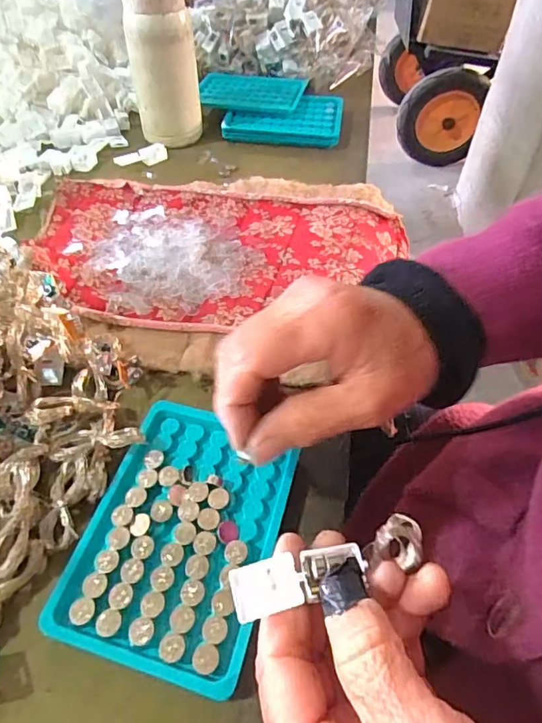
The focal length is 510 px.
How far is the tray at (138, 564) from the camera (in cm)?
26.7
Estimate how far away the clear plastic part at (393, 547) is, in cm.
25.9
